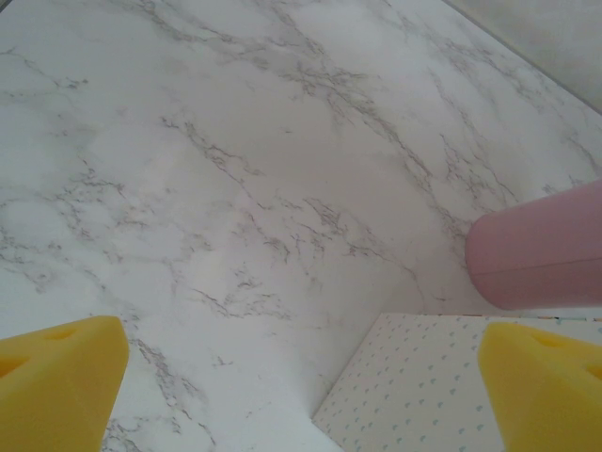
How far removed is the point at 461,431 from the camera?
7.08 inches

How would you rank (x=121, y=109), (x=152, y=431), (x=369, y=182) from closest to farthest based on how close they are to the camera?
(x=152, y=431) → (x=121, y=109) → (x=369, y=182)

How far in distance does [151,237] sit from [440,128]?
32.2 centimetres

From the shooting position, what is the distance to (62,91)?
0.940ft

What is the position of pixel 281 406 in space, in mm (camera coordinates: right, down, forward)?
(-14, 143, 288)

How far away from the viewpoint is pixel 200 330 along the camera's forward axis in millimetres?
281

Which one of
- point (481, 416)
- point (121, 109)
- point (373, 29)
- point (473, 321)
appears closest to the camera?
point (481, 416)

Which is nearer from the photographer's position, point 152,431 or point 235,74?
point 152,431

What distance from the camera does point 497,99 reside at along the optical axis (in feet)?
1.479

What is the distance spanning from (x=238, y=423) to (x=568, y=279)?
0.920 ft

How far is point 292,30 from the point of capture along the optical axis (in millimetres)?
372

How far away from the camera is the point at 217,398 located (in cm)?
27.4

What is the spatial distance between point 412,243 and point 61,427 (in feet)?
1.088

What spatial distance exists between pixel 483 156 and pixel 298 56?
23.7 cm

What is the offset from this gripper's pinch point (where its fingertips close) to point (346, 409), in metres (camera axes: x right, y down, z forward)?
(0.033, 0.104, 0.170)

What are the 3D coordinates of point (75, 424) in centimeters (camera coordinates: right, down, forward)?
(-4.7, 4.2, 7.6)

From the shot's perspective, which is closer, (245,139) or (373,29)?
(245,139)

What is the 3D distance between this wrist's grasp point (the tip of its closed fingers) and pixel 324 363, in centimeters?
22.9

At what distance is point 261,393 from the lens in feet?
0.936

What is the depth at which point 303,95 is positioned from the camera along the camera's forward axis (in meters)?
0.359

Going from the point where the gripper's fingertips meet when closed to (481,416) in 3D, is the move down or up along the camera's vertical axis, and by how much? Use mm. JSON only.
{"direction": "down", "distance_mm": 64}

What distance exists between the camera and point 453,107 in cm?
42.2

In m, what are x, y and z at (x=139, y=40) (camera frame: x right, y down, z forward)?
(-0.139, -0.160, 0.317)

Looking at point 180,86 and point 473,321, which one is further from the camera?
point 180,86

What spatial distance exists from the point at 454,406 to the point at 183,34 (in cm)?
35.7

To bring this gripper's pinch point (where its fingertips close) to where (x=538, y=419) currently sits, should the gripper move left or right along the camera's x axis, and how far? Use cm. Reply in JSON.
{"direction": "right", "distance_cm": 4.7}

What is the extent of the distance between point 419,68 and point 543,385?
0.417 meters
